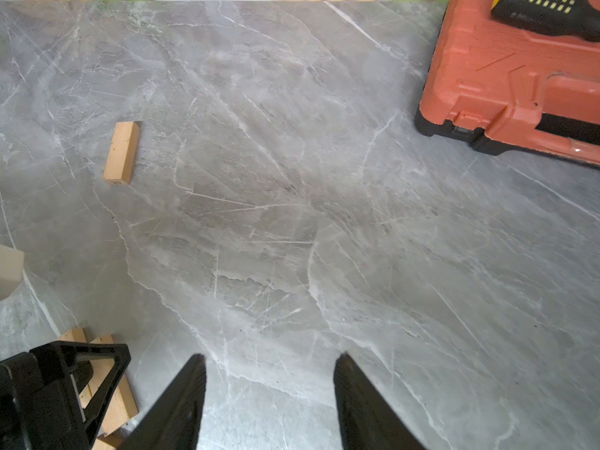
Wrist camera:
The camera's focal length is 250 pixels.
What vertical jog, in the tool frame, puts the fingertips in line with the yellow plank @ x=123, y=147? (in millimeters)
The up/down offset of the yellow plank @ x=123, y=147 from the tool axis, in the gripper's own frame, is 29 mm up.
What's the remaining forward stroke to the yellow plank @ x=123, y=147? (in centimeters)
The forward distance from the fingertips along the gripper's pointing direction to the yellow plank @ x=123, y=147 is 24.5 cm.
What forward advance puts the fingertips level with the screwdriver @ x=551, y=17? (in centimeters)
Only counting the approach direction, the screwdriver @ x=551, y=17 is forward of the fingertip plane by 20.6 cm.
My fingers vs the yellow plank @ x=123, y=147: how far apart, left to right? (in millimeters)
The side offset from the fingertips to the yellow plank @ x=123, y=147 works out to 176 mm to the left.
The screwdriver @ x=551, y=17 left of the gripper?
No.
